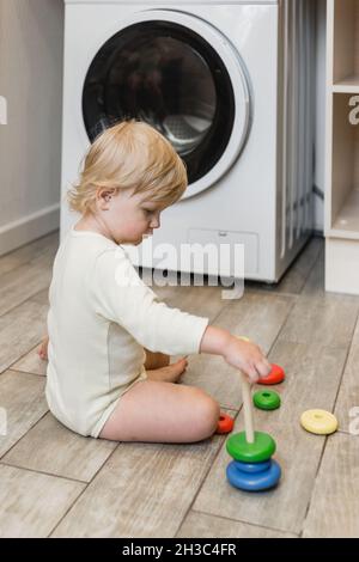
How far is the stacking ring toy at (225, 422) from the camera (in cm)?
116.0
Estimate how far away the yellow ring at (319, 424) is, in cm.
116.4
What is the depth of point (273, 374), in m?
1.32
